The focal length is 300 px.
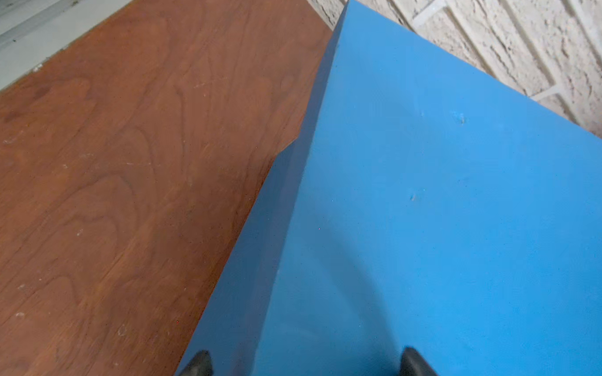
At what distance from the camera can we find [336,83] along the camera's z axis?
127 millimetres

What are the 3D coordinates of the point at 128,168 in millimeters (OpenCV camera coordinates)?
(-138, -15, 242)

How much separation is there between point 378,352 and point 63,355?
0.717ft

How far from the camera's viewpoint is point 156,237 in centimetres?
24.1

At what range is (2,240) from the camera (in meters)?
0.20

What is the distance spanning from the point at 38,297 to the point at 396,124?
24.4 cm

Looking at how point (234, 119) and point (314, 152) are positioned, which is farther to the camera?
point (234, 119)

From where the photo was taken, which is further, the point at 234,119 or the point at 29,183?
the point at 234,119

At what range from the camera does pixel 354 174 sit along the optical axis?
0.365ft

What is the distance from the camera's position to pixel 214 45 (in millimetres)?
308

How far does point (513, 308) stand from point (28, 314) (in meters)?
0.27

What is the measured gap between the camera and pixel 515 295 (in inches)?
4.50

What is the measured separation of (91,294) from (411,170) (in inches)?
8.91

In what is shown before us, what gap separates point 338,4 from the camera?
410mm

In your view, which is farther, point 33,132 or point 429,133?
point 33,132

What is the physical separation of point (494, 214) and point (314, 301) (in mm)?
94

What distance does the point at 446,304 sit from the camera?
0.332 ft

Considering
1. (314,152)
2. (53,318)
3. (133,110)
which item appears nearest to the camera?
(314,152)

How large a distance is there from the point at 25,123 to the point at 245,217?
17.2 centimetres

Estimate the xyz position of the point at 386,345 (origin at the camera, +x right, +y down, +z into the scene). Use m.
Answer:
(0.025, 0.043, 0.086)

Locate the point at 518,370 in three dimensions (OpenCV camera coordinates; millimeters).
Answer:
(76, 60, 101)

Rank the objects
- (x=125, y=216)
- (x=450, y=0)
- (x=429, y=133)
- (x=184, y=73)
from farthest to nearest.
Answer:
1. (x=450, y=0)
2. (x=184, y=73)
3. (x=125, y=216)
4. (x=429, y=133)

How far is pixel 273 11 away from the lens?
1.168 ft
